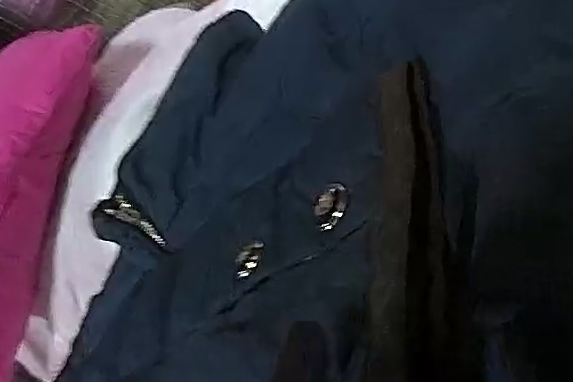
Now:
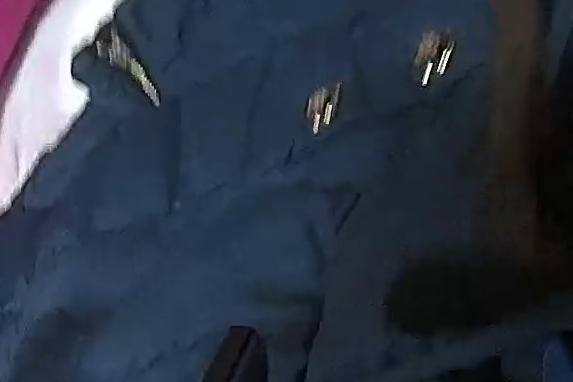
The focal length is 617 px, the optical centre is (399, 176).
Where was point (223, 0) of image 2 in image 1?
[206, 151]
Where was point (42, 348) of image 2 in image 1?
out of view
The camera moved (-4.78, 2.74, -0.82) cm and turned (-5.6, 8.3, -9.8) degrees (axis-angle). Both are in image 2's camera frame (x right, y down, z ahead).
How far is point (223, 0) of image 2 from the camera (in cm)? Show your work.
Match in image 1: (206, 151)
Lens distortion: too large to triangulate
Depth by eye ~ 30.2 cm
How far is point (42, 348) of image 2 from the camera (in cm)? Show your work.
Match in image 1: out of view, so can't triangulate
Depth by eye ~ 23.2 cm
